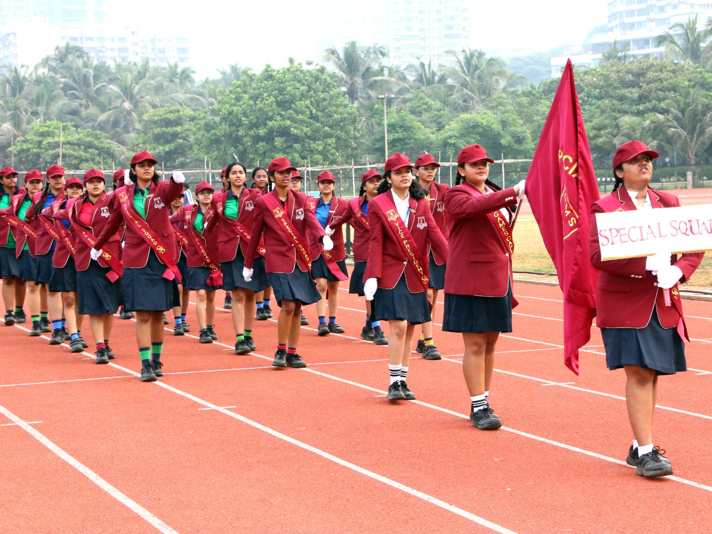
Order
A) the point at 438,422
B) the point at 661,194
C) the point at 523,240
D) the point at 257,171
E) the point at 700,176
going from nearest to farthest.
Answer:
the point at 661,194 → the point at 438,422 → the point at 257,171 → the point at 523,240 → the point at 700,176

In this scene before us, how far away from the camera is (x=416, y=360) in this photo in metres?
9.44

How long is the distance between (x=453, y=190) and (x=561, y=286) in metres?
1.06

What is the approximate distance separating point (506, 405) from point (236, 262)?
420cm

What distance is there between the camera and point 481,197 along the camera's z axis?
20.5 ft

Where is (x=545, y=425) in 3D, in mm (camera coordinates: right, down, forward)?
(1336, 1116, 6721)

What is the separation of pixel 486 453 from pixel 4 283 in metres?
8.94

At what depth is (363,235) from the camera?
10962 mm

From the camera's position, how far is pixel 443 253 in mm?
7978

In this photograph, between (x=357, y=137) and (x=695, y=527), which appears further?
(x=357, y=137)

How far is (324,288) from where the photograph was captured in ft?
39.8

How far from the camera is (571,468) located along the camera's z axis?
18.6ft

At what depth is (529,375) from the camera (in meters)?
8.57

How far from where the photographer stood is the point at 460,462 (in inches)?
231

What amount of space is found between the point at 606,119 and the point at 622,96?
3.79 m

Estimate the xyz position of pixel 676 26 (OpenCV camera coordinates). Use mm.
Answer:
(25089, -18837, 74818)

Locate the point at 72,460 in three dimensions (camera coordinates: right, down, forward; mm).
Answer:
(-1793, 1221, 6018)

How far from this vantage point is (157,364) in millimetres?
8799

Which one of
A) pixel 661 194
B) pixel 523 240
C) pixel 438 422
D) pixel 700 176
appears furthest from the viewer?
pixel 700 176

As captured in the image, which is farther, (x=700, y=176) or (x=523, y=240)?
(x=700, y=176)

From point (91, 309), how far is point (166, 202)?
1.68m

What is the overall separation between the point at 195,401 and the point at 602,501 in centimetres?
373
